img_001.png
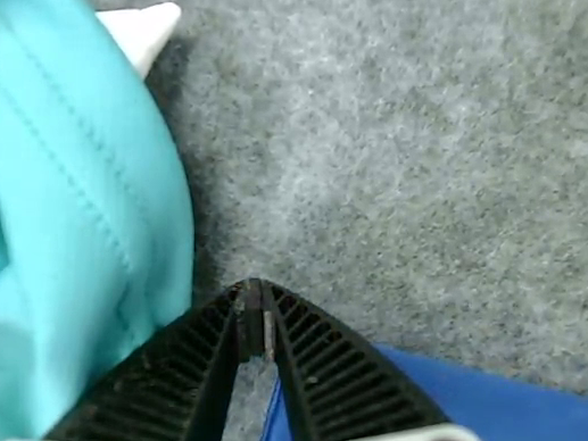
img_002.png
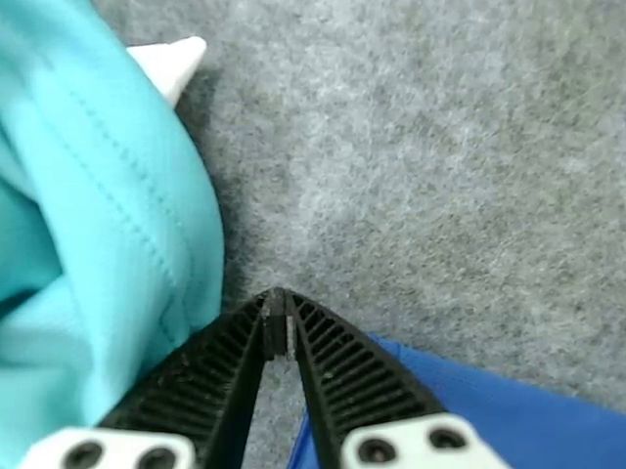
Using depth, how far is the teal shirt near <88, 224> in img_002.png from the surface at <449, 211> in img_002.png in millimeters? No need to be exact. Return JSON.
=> {"value_mm": 87}
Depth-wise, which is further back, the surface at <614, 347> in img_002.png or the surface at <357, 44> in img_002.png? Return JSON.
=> {"value": "surface at <614, 347> in img_002.png"}
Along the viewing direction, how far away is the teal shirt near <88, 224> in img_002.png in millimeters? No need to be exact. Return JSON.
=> {"value_mm": 87}
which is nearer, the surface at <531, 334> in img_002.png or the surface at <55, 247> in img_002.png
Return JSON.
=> {"value": "surface at <55, 247> in img_002.png"}
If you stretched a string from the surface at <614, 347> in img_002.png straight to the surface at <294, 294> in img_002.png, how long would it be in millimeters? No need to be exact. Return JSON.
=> {"value_mm": 95}
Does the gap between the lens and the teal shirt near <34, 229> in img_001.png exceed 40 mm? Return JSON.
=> {"value": true}
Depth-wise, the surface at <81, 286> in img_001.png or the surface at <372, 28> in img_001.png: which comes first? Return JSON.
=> {"value": "surface at <81, 286> in img_001.png"}
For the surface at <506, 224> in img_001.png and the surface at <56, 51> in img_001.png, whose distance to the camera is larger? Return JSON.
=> {"value": "surface at <506, 224> in img_001.png"}
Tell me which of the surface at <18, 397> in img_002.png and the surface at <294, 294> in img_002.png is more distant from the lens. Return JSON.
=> {"value": "surface at <294, 294> in img_002.png"}
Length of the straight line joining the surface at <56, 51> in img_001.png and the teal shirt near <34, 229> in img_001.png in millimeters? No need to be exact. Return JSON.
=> {"value_mm": 32}
